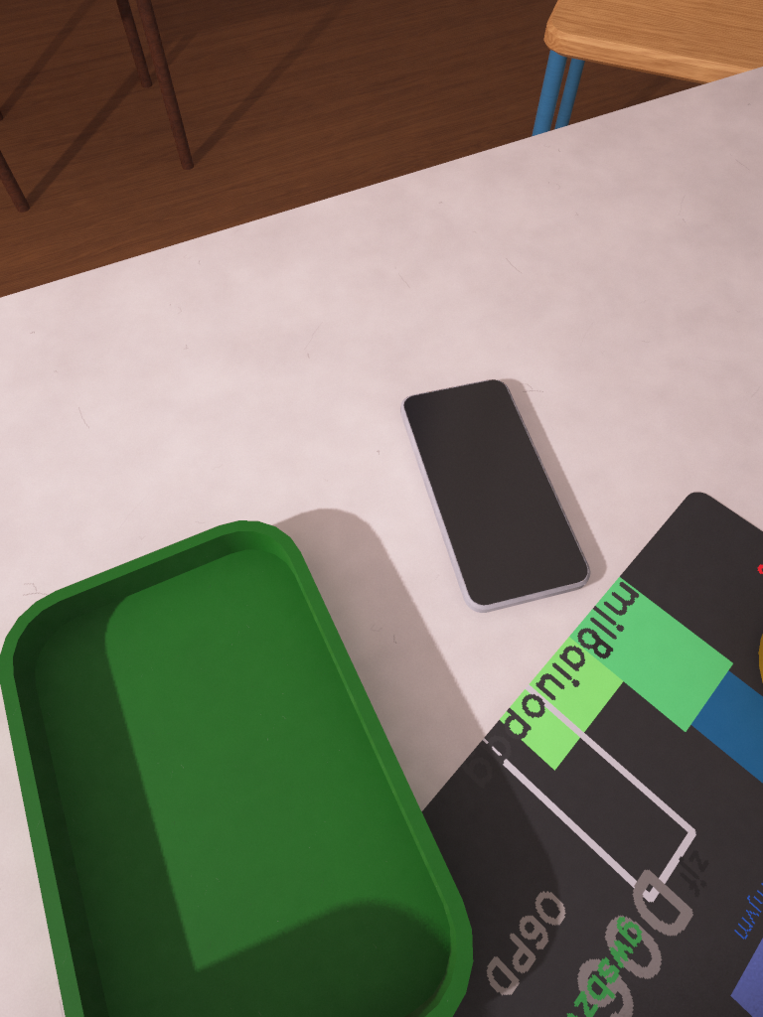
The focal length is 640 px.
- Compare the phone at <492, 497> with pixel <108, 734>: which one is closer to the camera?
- Pixel <108, 734>
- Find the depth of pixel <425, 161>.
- ~1541 mm
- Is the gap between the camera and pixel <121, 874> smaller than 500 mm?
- Yes
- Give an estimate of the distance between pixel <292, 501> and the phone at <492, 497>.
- ~118 mm
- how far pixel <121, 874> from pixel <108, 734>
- ~62 mm
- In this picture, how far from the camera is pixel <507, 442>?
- ~393 mm
